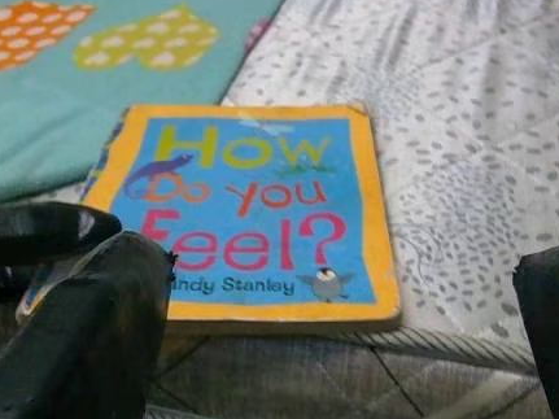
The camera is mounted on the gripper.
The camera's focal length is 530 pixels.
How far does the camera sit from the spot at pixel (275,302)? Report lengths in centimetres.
It's roughly 23.6 centimetres from the lens.
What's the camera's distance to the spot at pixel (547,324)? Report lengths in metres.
About 0.085 metres.
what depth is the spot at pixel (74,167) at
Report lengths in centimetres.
33.8 centimetres from the camera.
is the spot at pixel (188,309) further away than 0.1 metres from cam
Yes.
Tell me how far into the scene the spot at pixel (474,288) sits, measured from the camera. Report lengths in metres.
Approximately 0.243 metres.
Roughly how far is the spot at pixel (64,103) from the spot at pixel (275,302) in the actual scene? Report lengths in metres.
My estimate is 0.252 metres.
